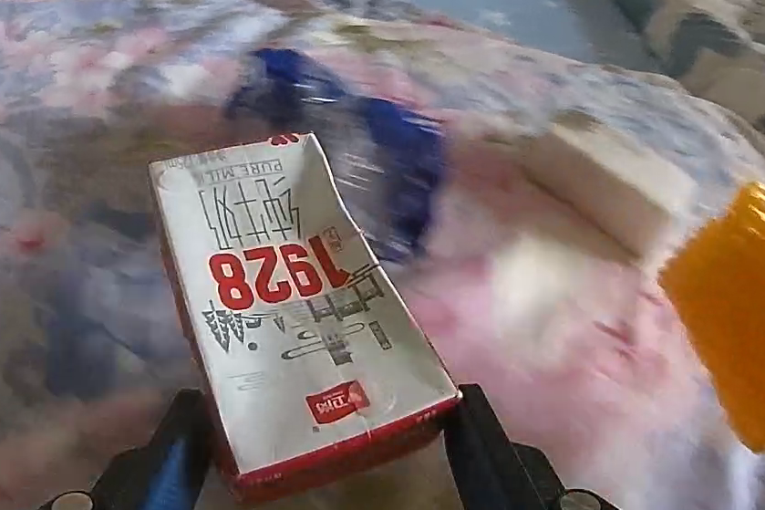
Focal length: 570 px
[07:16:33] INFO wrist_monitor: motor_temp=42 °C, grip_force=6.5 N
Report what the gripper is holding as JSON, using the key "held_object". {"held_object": "milk carton"}
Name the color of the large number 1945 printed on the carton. The large number on the carton is 1928, not 1945, and it is red.
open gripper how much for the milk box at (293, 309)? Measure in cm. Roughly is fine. 4
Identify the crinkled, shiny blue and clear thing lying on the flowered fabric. a plastic wrapper or bag
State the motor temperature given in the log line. 42 °C
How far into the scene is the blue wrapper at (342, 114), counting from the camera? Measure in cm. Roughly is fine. 19
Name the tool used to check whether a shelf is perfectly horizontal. a spirit level
